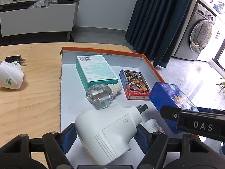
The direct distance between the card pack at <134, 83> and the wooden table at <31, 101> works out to 223 mm.
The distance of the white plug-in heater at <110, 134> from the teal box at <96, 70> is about 201 mm.
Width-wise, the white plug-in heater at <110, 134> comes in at 63 mm.
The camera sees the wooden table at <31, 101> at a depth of 242 mm.
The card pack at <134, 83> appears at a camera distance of 312 mm.
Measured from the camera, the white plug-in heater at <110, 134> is 116 mm away.
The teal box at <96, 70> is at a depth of 296 mm.
